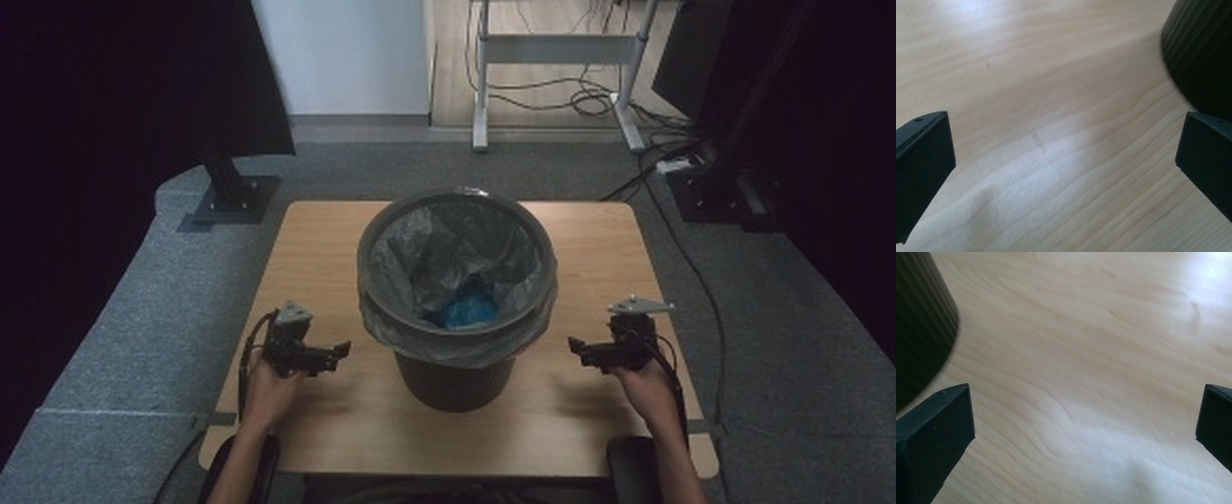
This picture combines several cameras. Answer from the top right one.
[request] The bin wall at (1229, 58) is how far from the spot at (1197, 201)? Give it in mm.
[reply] around 90 millimeters
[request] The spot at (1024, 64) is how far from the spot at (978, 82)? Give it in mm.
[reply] around 39 millimeters
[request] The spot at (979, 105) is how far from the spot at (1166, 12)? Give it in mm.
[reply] around 208 millimeters
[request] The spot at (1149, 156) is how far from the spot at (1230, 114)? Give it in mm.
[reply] around 61 millimeters
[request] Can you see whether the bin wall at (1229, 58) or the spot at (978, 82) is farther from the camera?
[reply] the spot at (978, 82)
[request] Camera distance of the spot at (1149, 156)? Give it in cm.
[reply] around 15 centimeters
